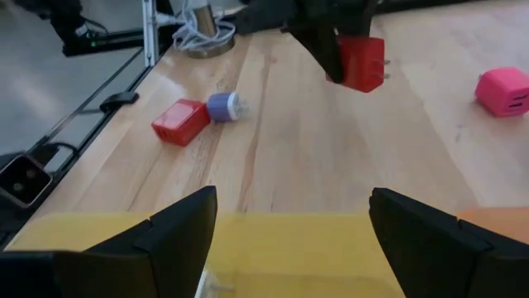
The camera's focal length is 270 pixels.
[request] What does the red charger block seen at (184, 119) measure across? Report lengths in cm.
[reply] roughly 6.8cm
